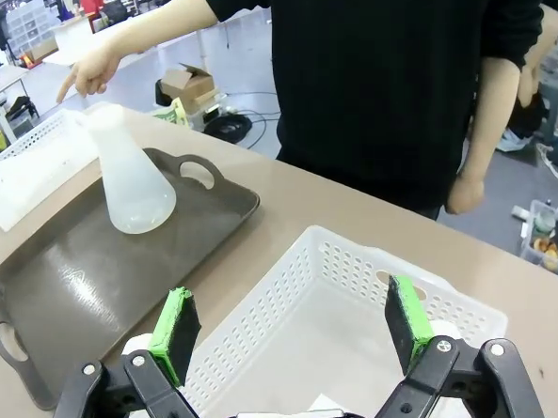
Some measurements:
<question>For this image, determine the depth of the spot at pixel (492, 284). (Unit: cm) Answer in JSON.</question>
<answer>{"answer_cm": 34.2}</answer>
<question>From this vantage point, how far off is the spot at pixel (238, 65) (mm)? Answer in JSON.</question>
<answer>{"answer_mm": 3205}</answer>
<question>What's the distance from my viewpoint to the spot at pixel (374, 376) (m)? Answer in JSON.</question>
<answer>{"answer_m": 0.294}</answer>
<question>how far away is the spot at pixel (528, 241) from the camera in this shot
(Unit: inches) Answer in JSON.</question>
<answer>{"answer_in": 47.2}</answer>
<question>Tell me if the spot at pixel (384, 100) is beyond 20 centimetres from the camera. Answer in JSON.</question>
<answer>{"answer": true}</answer>
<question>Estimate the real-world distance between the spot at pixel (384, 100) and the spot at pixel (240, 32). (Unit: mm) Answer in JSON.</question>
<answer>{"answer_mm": 4319}</answer>
